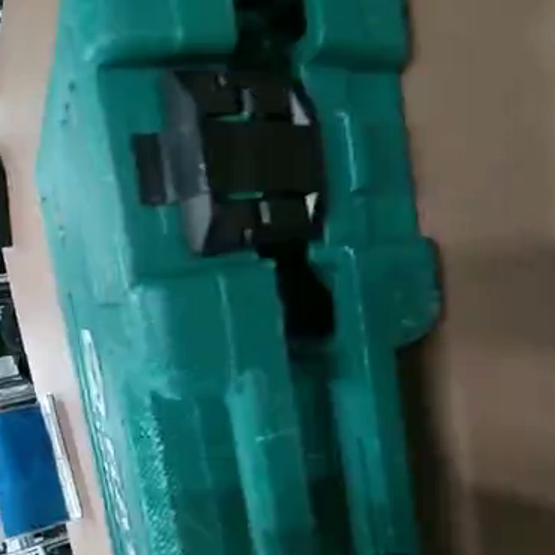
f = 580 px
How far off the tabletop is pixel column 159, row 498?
8.8cm

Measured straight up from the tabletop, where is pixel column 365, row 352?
3.6cm

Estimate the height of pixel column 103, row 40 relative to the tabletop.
9.0cm

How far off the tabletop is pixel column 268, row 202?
5.7cm

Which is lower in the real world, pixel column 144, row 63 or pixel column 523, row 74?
pixel column 523, row 74

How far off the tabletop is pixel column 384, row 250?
2.4cm

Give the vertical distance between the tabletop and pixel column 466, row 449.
0.0cm

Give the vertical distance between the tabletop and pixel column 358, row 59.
2.0cm

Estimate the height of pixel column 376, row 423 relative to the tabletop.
3.6cm

